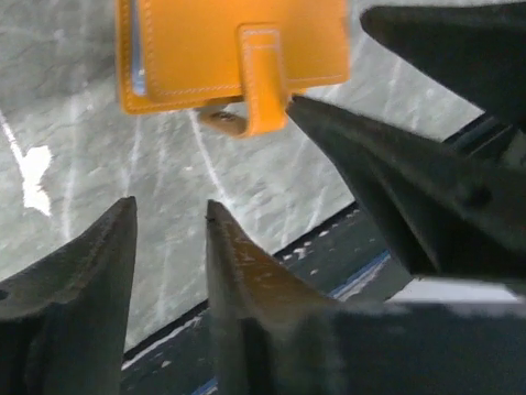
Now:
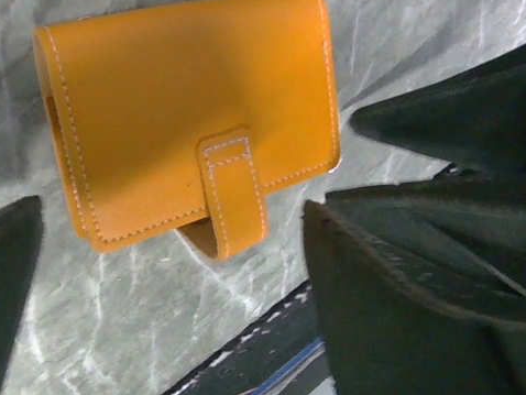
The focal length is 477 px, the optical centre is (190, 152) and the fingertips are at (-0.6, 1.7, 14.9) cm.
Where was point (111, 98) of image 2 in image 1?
out of view
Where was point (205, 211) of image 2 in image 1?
[239, 88]
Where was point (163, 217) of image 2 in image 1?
[206, 85]
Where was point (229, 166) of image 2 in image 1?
[261, 52]
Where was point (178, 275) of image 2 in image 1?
[197, 190]
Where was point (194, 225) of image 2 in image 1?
[224, 112]
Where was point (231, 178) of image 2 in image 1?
[262, 64]
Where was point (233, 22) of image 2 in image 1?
out of view
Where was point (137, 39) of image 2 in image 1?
out of view
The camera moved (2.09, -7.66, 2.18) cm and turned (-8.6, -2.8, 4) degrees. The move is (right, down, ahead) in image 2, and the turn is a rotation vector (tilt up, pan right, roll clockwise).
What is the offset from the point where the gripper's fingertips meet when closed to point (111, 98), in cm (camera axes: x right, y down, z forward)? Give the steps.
Match in image 1: out of view, so can't triangulate
Estimated depth ≈ 14.1 cm
Right of the camera = (x − centre x) × depth / focal length = (111 − 190) × 14.1 / 477 = -2.3 cm
Down from the camera = (y − centre y) × depth / focal length = (98 − 152) × 14.1 / 477 = -1.6 cm
Offset = (right, down, depth) − fingertips = (-2.3, -1.6, 14.1) − (-0.6, 1.7, 14.9) = (-1.7, -3.3, -0.8) cm
Between the fingers? no
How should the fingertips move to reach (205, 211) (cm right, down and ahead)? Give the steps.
Match in image 1: (239, 88)
Lens distortion: small
Corrected for the turn = (239, 88) rotated by (8.6, 2.8, -4) degrees = (257, 8)
Shift in y = 8 − 211 = -203 px
Pixels from centre = 8 − 152 = -144 px
Depth = (focal length × move down − pixels from centre × move ahead) / shift = (477 × (-7.66) − (-144) × 2.18) / (-203) = (-3653.82 − (-313.92)) / (-203) = -3339.9 / (-203) = 16.5 cm
Right of the camera = (x − centre x) × depth / focal length = (205 − 190) × 16.5 / 477 = 0.5 cm
Down from the camera = (y − centre y) × depth / focal length = (211 − 152) × 16.5 / 477 = 2.0 cm
Offset = (right, down, depth) − fingertips = (0.5, 2.0, 16.5) − (-0.6, 1.7, 14.9) = (1.1, 0.3, 1.6) cm
Between the fingers? maybe
